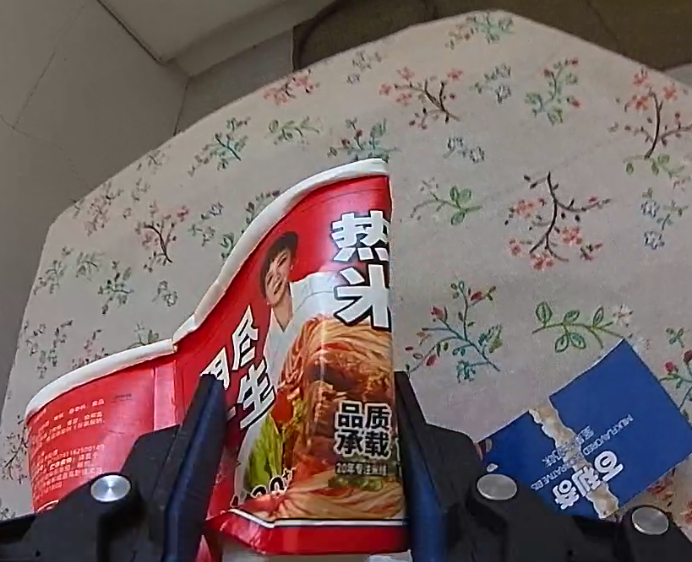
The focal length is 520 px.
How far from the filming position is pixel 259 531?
0.074 metres

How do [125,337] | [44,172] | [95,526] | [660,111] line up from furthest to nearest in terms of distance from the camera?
[44,172], [125,337], [660,111], [95,526]

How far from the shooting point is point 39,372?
363 mm

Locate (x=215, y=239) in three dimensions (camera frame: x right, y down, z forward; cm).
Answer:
(-8.2, -2.6, 32.1)

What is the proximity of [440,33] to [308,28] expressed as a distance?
2.079 ft

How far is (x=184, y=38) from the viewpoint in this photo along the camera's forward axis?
878 millimetres

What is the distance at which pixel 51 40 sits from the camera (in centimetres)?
66.1

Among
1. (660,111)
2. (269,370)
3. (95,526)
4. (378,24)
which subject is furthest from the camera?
(378,24)

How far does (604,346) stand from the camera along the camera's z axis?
20.3 centimetres

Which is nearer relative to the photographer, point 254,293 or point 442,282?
point 254,293

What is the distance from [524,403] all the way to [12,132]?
689mm

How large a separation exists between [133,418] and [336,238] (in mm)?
78

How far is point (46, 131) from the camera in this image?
0.638 m

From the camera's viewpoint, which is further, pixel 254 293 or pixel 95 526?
pixel 254 293

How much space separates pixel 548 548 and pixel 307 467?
4.0 centimetres

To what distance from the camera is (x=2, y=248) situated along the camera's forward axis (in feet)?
1.782

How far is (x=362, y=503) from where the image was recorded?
0.078 meters

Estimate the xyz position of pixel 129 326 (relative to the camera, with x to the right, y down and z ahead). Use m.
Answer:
(-0.144, 0.032, 0.328)

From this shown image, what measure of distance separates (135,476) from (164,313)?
0.244 meters

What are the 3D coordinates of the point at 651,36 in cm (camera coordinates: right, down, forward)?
(41.7, -32.0, 55.7)

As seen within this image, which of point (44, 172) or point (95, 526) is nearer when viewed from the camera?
point (95, 526)

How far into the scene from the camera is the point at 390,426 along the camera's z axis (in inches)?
3.38

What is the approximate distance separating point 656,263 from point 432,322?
11.0cm
